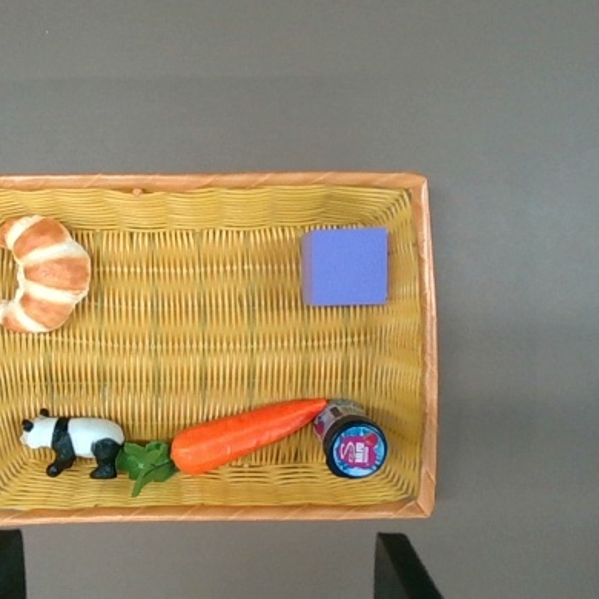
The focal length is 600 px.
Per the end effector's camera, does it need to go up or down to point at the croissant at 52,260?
up

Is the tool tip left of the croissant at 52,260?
nope

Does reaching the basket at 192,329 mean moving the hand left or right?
left

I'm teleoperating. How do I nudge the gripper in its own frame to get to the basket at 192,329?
3.0 cm left, then 4.1 cm up, then 38.0 cm forward

